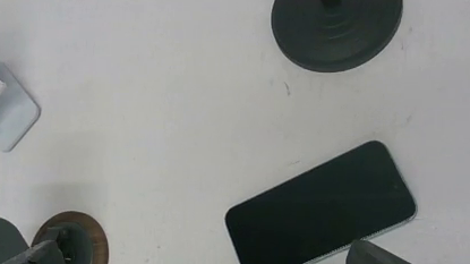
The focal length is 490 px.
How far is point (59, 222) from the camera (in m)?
0.495
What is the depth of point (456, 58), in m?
0.388
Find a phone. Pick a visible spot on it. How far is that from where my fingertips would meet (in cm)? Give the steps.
Where the fingertips would meet: at (207, 246), depth ≈ 14.9 cm
Phone: at (345, 201), depth ≈ 38.9 cm
Ahead = object depth - fingertip depth = 38.9 - 14.9 = 24.0 cm
Right of the fingertips ≈ 10.8 cm
Down from the fingertips ≈ -0.7 cm
Straight-line distance = √(ahead² + right² + down²) = √(24.0² + 10.8² + (-0.7)²) = 26.3 cm
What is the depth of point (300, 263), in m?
0.392
